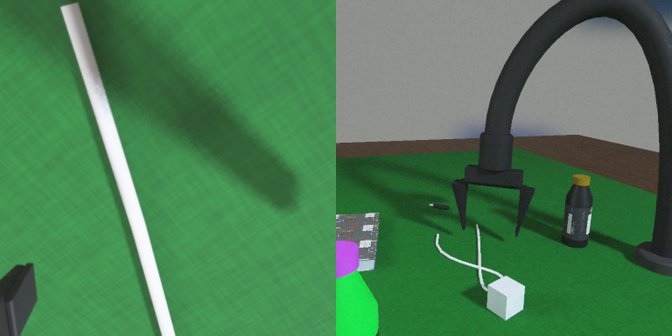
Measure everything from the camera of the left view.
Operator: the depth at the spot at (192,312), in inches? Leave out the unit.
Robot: 5.5
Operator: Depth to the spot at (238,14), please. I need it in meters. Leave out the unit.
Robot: 0.103
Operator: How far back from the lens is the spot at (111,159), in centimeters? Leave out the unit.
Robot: 11.5
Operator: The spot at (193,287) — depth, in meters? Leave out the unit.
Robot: 0.136
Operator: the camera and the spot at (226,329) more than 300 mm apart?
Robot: no
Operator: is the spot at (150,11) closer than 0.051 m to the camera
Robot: no
